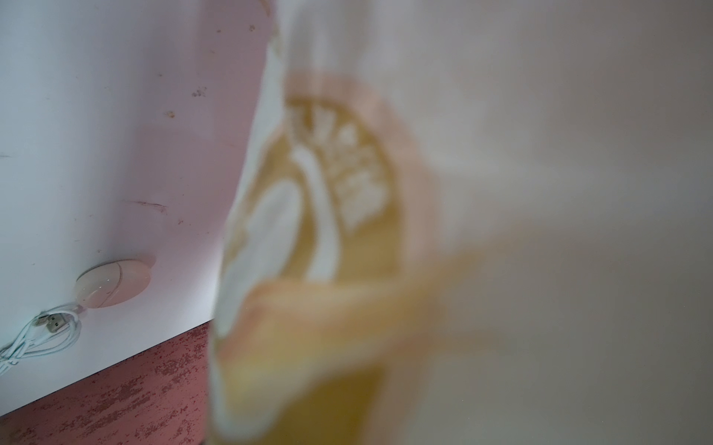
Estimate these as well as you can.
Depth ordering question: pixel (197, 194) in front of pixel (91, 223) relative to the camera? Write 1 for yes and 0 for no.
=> 0
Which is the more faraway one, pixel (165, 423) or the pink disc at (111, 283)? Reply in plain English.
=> Pixel (165, 423), by depth.
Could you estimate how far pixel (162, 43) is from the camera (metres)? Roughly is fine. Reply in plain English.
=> Close to 0.12 m.
